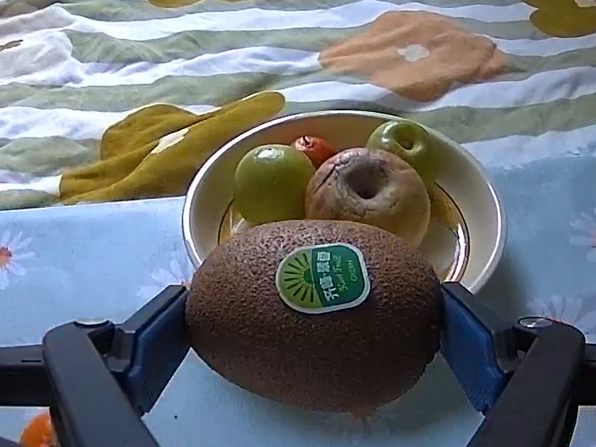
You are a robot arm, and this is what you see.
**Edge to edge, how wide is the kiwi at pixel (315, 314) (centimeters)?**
roughly 5.7 centimeters

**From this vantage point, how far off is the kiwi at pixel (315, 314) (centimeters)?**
roughly 12.4 centimeters

